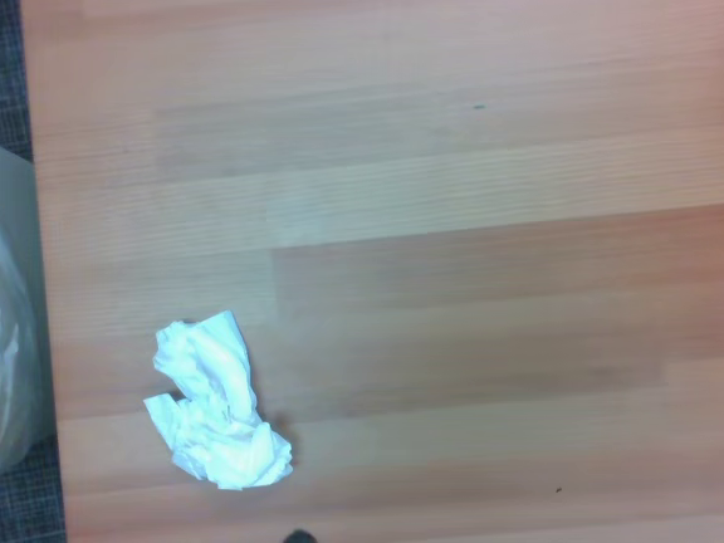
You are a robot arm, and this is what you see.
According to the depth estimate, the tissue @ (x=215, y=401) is 46.0 cm from the camera.
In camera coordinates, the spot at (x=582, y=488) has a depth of 46.4 cm.
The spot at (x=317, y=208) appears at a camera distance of 47.1 cm.
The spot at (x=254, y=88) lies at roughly 47.5 cm from the camera.
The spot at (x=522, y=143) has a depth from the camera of 47.3 cm.
